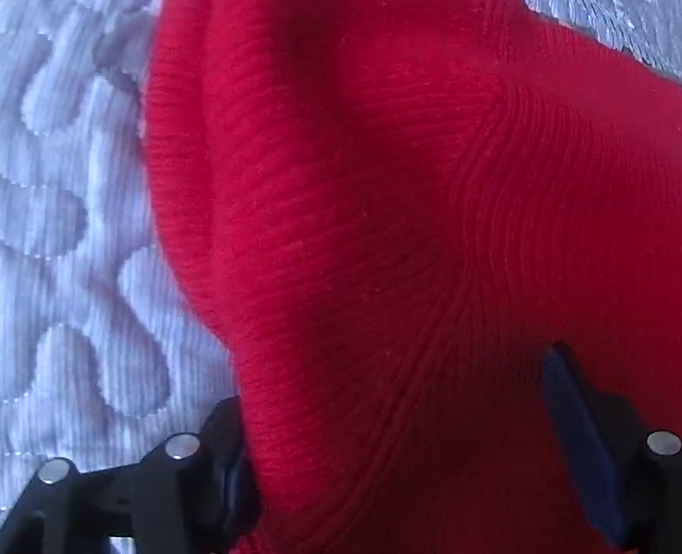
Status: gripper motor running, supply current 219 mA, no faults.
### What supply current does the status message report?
The status message reports a supply current of 219 mA.

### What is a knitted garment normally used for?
It is normally worn to keep a person warm.

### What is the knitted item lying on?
It is lying on a pale quilted fabric with a curvy stitched pattern.

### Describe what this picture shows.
A red ribbed knit garment lies on a light quilted cover, with the dark fingers of a gripper at the bottom of the view.

### which is deeper the red knitted garment located at [425, 167] or the surface at [93, 504]
The red knitted garment located at [425, 167]

